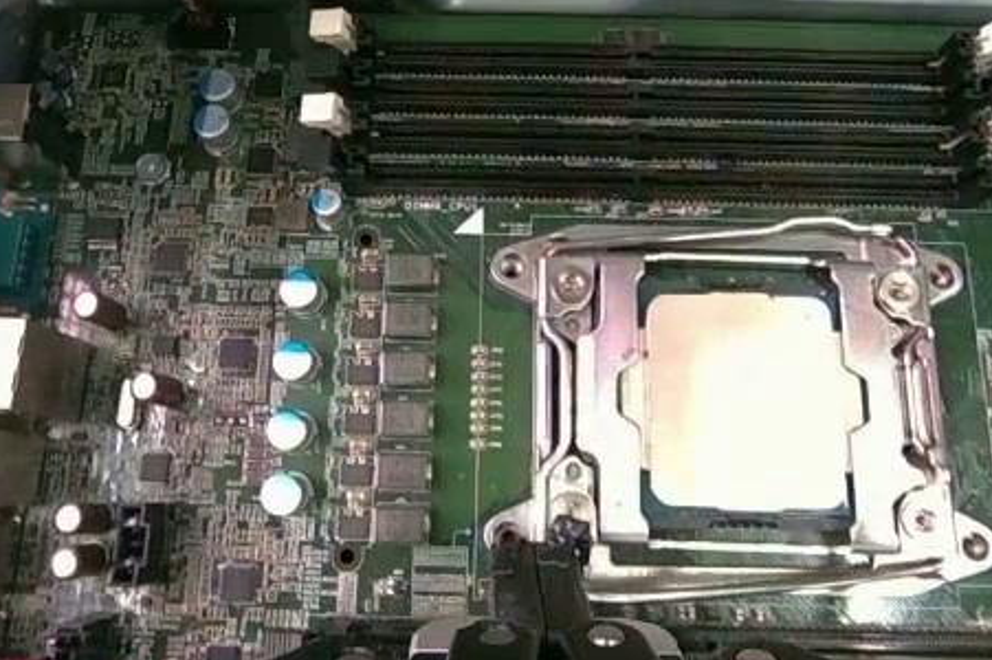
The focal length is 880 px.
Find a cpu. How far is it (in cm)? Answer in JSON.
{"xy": [748, 399], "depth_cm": 17.8}
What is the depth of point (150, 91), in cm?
20.7
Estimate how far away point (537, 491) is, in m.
0.177
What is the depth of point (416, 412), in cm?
17.9
